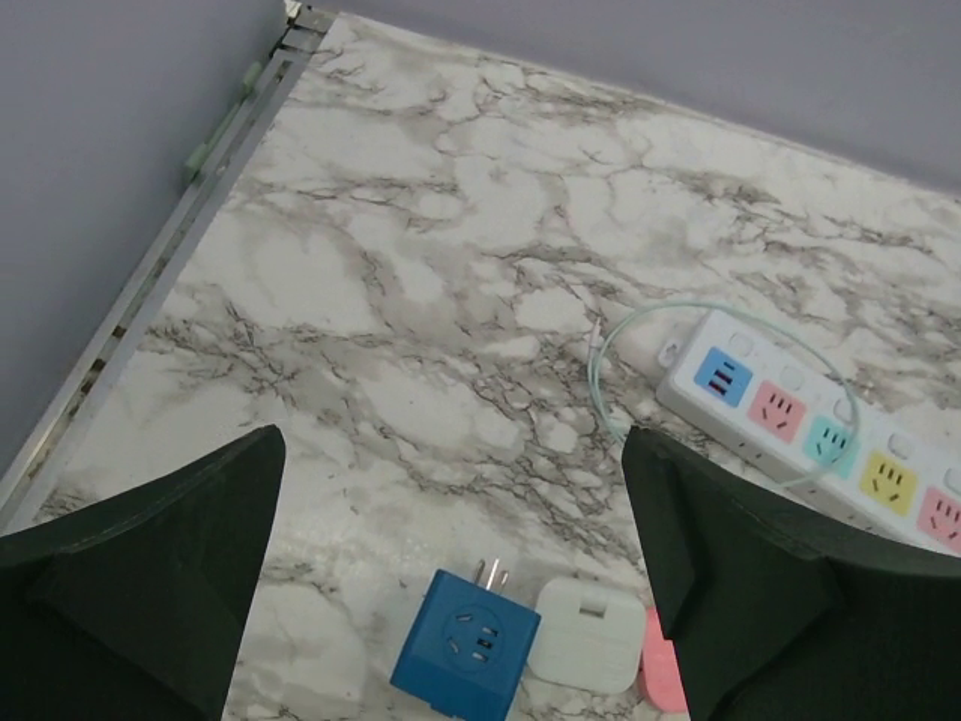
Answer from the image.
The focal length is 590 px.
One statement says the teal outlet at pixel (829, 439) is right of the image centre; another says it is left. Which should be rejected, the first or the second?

the second

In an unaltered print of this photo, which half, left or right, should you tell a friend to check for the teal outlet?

right

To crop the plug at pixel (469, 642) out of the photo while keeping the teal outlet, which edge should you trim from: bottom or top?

bottom

